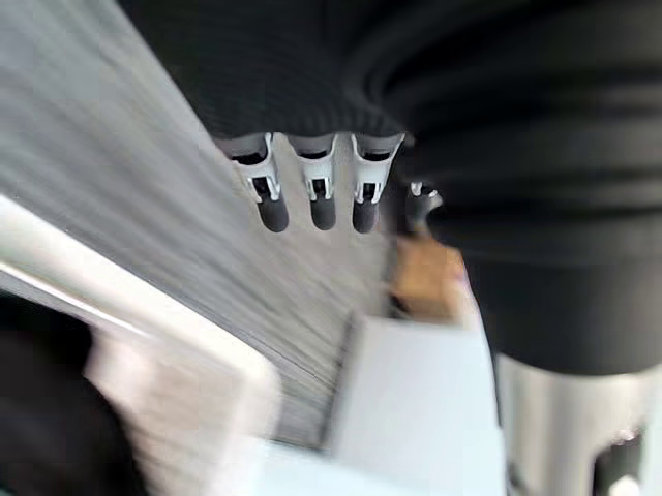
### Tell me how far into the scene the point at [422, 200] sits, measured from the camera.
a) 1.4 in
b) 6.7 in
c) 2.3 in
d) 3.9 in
b

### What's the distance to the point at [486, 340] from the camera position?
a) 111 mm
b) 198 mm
a

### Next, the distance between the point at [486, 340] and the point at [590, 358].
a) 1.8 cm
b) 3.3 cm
b

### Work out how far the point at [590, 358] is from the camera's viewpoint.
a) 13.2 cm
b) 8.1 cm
b

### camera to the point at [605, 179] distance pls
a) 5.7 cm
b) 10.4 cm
a

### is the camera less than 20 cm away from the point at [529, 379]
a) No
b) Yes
b

